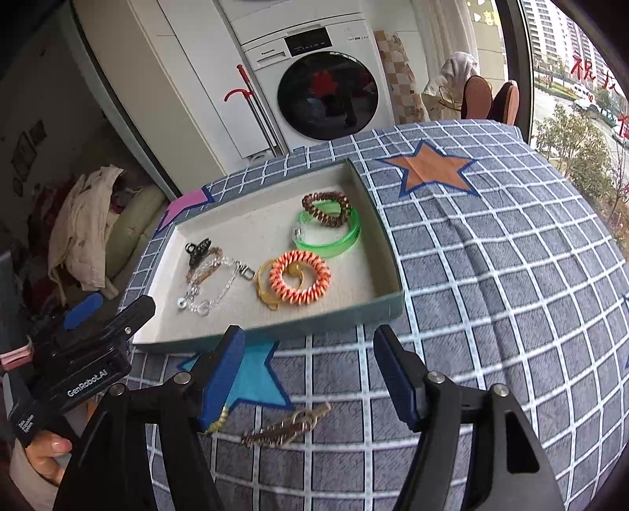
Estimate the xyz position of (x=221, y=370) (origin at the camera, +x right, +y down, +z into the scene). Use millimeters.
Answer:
(-33, 38, 82)

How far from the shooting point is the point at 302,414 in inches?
6.04

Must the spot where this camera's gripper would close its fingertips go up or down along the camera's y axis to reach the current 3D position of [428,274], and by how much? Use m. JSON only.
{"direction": "up", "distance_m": 0.031}

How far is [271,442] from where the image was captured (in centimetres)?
14.6

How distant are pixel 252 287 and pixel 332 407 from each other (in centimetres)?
14.3

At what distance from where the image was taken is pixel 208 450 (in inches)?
6.02

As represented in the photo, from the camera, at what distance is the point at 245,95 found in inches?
30.47

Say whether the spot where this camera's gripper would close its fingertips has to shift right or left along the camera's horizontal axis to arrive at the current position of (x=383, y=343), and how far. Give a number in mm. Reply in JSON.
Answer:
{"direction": "right", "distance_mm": 31}

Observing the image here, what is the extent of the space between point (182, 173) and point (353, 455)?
3.838ft

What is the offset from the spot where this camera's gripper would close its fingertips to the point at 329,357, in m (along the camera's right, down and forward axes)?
(0.015, 0.033, 0.049)

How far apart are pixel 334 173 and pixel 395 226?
116 millimetres

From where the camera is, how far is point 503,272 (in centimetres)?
16.2

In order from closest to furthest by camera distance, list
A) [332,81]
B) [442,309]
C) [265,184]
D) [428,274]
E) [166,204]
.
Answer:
1. [442,309]
2. [428,274]
3. [265,184]
4. [332,81]
5. [166,204]

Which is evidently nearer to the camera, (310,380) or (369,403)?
(369,403)

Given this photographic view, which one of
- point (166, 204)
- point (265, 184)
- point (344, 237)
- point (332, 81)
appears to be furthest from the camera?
point (166, 204)

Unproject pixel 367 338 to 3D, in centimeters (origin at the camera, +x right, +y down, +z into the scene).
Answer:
(4.6, 5.4, 17.8)

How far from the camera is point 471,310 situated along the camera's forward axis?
0.158 meters

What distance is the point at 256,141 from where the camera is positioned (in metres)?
1.156

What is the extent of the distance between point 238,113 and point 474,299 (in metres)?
1.283

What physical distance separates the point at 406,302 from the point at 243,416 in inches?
6.43

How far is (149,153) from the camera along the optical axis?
84.3 cm

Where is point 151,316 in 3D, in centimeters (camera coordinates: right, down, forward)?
(-12.1, 3.7, 15.6)

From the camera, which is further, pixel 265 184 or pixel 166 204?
pixel 166 204

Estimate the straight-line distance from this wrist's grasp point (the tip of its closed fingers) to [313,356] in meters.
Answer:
0.064

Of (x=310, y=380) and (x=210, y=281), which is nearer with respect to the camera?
(x=310, y=380)

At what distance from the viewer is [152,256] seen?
1.259 feet

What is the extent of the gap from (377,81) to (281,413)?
1.297 meters
